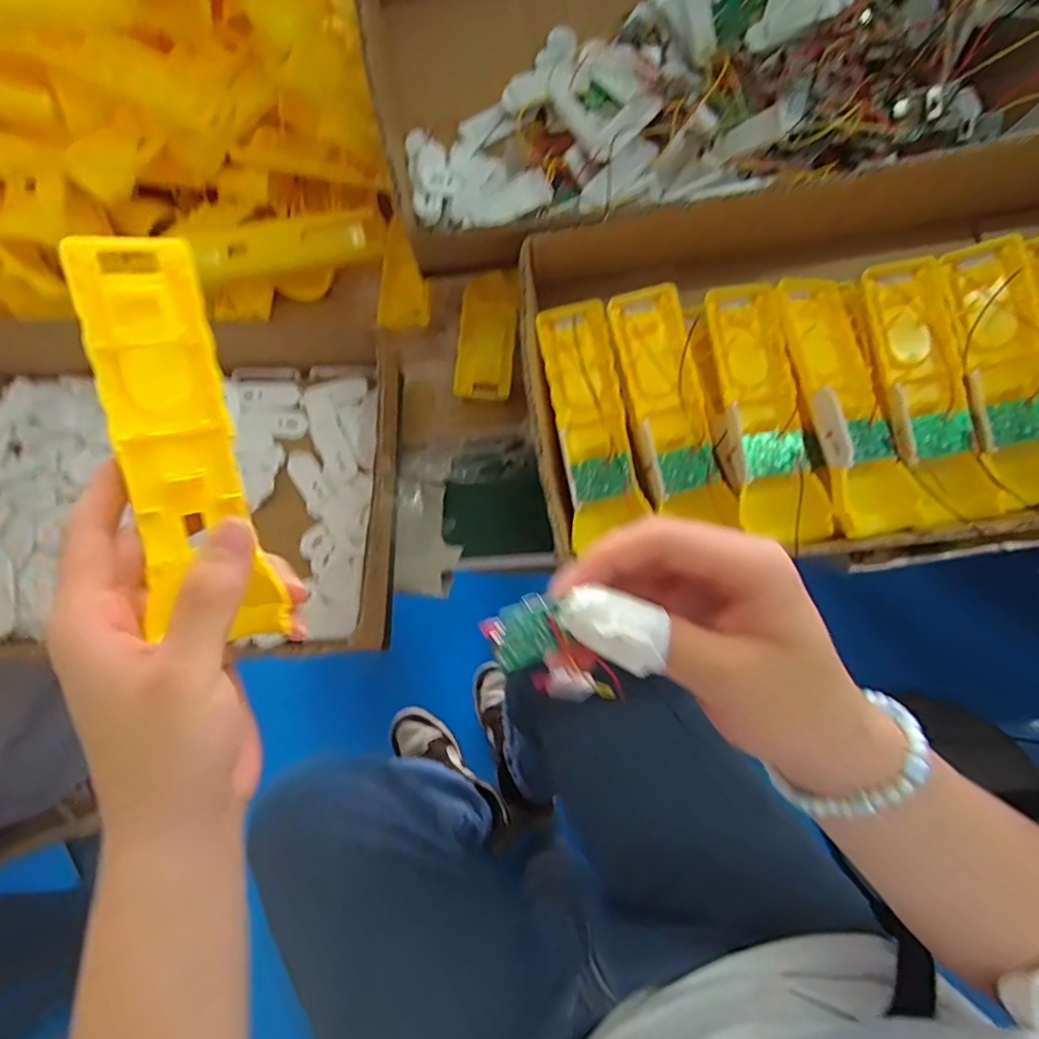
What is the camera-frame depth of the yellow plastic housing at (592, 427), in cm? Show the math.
Edge pixels: (573, 304), (611, 529)
True size across the view ~ 14.1 cm
Size in the image = sqrt((611 - 573)**2 + (529 - 304)**2) = 228 px
Focal length ~ 600 px
Depth = focal length * true size / size in the image = 600 * 14.1 / 228 = 37.1 cm
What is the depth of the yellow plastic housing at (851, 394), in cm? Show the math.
Edge pixels: (812, 279), (886, 534)
True size across the view ~ 16.2 cm
Size in the image = sqrt((886 - 812)**2 + (534 - 279)**2) = 266 px
Depth = focal length * true size / size in the image = 600 * 16.2 / 266 = 36.5 cm
